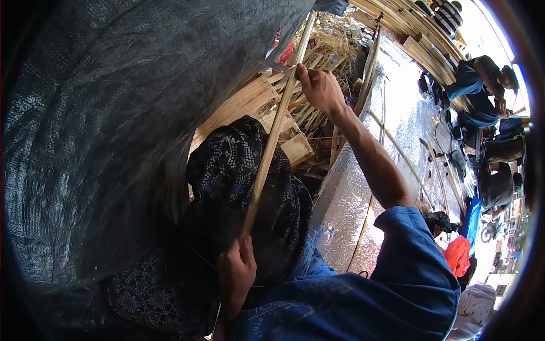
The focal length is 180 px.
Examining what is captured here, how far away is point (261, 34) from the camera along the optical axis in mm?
240

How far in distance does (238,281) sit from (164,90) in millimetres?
300

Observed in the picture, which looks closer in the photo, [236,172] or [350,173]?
[236,172]

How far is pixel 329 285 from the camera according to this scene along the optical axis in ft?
0.744

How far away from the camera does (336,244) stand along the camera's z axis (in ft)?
1.678

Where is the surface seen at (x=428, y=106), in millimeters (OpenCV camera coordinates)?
(1031, -398, 723)

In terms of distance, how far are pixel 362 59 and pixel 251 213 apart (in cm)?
131.7

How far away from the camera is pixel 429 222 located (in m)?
0.542

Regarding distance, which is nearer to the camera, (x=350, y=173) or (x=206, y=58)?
(x=206, y=58)

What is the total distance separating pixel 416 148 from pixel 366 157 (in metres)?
0.624

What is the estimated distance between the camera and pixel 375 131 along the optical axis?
0.603 metres

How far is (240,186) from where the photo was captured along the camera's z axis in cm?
29.1

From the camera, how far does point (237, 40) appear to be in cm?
19.2

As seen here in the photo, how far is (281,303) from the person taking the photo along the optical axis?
0.766ft

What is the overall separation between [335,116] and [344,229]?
389 millimetres

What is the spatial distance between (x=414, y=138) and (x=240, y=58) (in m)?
0.844

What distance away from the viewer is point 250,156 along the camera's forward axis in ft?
0.925

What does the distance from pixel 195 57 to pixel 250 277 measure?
338 mm

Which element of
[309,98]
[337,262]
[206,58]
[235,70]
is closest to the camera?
[206,58]

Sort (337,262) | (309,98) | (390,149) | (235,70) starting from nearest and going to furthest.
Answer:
(235,70) → (309,98) → (337,262) → (390,149)

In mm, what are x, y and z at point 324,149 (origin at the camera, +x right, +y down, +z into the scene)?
(349, -116, 1080)

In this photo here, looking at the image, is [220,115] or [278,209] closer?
[278,209]

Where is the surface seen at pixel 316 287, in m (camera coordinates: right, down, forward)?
(0.079, 0.204, 0.238)
